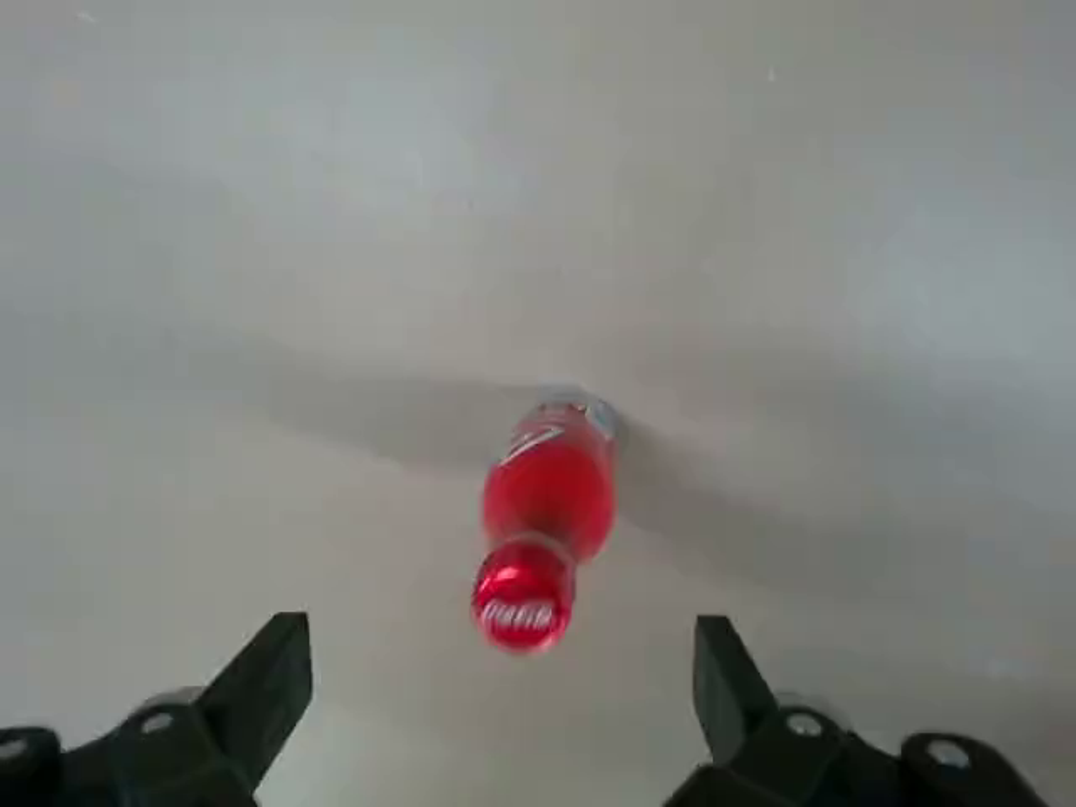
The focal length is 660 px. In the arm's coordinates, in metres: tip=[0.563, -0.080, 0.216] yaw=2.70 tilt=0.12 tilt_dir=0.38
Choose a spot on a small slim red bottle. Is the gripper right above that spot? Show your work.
Small slim red bottle: pixel (550, 491)
Where the gripper would land: (525, 554)
Gap right in the image ≈ 0.004 m
Gap up in the image ≈ 0.005 m
Image right, in the arm's axes = (cos(yaw), sin(yaw)) = (cos(2.70), sin(2.70)) = (-0.904, 0.427)
Image up, in the arm's axes = (-sin(yaw), cos(yaw)) = (-0.427, -0.904)
Move = gap right × image right + gap up × image up = 0.004 × (-0.904, 0.427) + 0.005 × (-0.427, -0.904) = (-0.006, -0.003) m
New position = tip + move = (0.563, -0.080) + (-0.006, -0.003) = (0.557, -0.083) m
Distance to move = √((-0.006)² + (-0.003)²) = 0.007 m
Lined up (within 0.02 m)? 0.007 < 0.02, so yes
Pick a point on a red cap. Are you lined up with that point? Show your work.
Red cap: pixel (525, 587)
Where the gripper would land: (525, 554)
Gap right in the image ≈ 0.001 m
Gap up in the image ≈ -0.006 m
Image right, in the arm's axes = (cos(yaw), sin(yaw)) = (cos(2.70), sin(2.70)) = (-0.904, 0.427)
Image up, in the arm's axes = (-sin(yaw), cos(yaw)) = (-0.427, -0.904)
Move = gap right × image right + gap up × image up = 0.001 × (-0.904, 0.427) + (-0.006) × (-0.427, -0.904) = (0.002, 0.006) m
New position = tip + move = (0.563, -0.080) + (0.002, 0.006) = (0.565, -0.074) m
Distance to move = √(0.002² + 0.006²) = 0.006 m
Lined up (within 0.02 m)? 0.006 < 0.02, so yes
